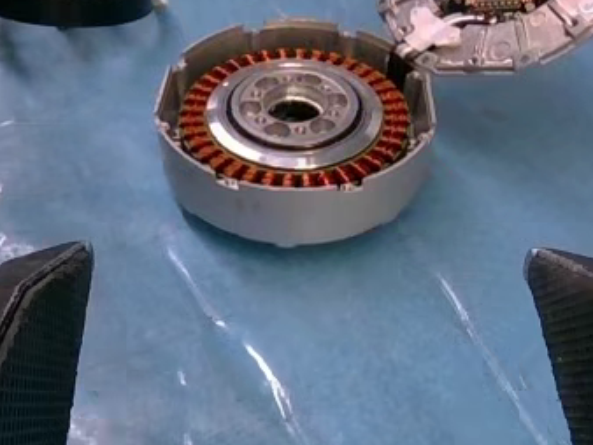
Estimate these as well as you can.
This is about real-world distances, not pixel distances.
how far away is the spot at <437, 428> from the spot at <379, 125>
I get 3.6in.
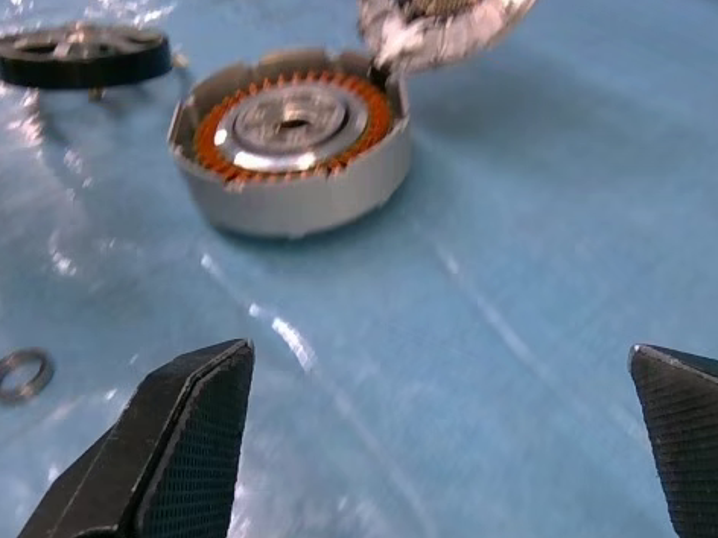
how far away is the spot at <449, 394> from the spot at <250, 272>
I get 3.4in.
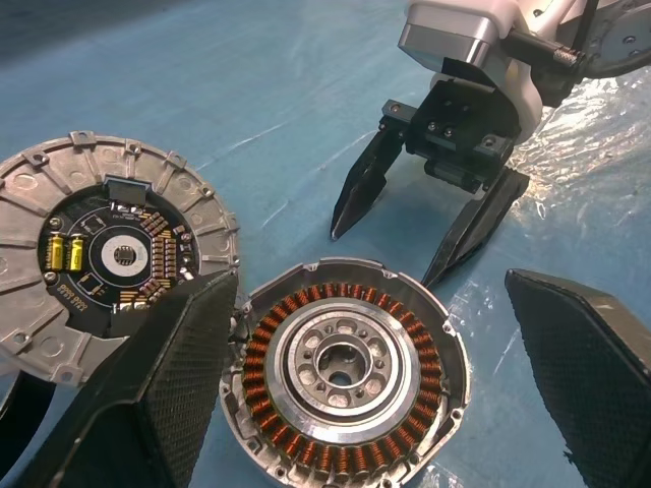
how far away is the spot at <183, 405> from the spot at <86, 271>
I get 3.2in.
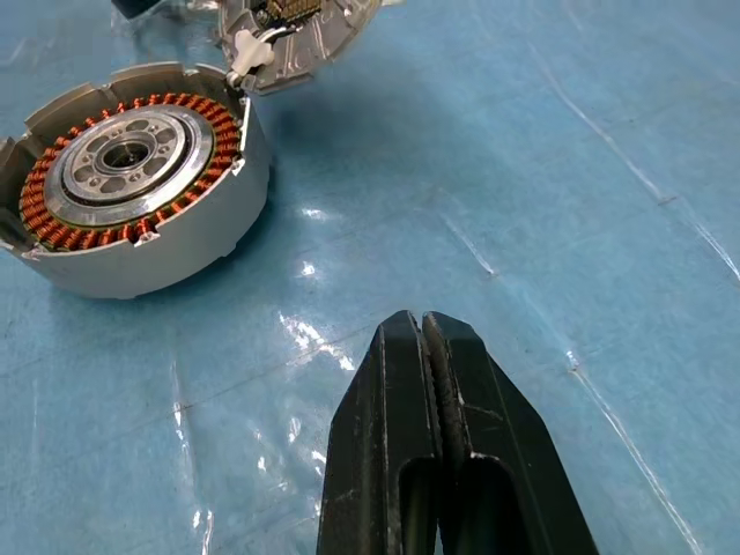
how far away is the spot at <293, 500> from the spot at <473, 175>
I get 5.0in.
